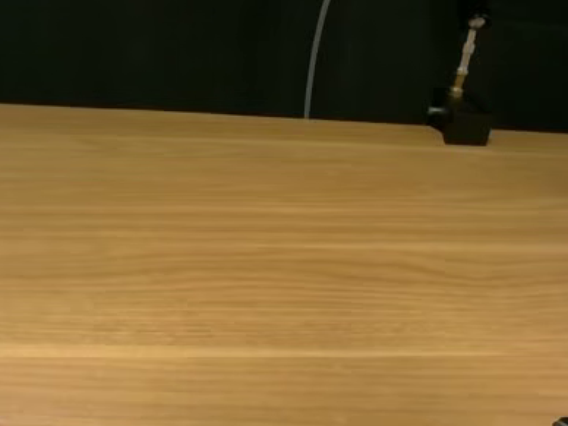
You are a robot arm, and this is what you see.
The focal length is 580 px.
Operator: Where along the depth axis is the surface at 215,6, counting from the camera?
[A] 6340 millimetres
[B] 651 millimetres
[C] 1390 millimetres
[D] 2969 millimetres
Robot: B
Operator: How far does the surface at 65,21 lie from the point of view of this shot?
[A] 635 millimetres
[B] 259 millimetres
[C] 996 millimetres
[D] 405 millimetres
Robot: A
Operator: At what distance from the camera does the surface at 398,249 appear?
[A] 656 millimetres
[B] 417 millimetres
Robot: B
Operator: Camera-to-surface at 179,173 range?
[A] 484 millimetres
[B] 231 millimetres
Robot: A
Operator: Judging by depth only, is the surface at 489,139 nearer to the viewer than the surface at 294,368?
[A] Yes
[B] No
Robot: B
